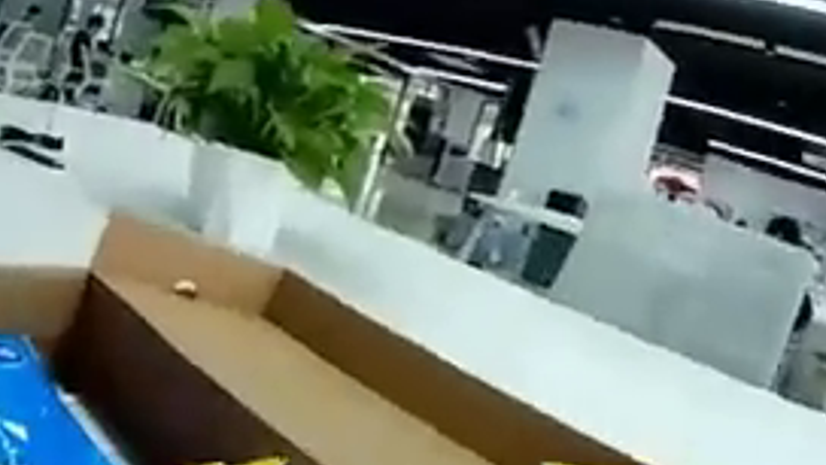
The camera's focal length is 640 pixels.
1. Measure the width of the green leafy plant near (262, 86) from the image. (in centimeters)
For the green leafy plant near (262, 86), the width is 17.3 centimeters.
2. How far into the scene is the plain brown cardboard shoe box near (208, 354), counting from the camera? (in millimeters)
Measured from the camera, the plain brown cardboard shoe box near (208, 354) is 289 millimeters away.
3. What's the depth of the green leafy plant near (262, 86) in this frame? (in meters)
Relative to the camera, the green leafy plant near (262, 86) sits at a depth of 0.786 meters.
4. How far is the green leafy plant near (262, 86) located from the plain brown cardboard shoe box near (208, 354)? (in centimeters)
The real-world distance between the green leafy plant near (262, 86) and the plain brown cardboard shoe box near (208, 354) is approximately 54.2 centimeters.
